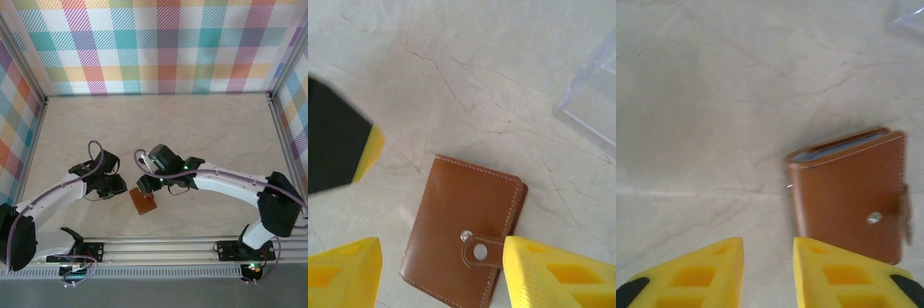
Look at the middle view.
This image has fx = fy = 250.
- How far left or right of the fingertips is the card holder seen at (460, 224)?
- For the card holder seen at (460, 224): 1.5 centimetres to the right.
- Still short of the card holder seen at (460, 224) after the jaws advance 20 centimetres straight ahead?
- No
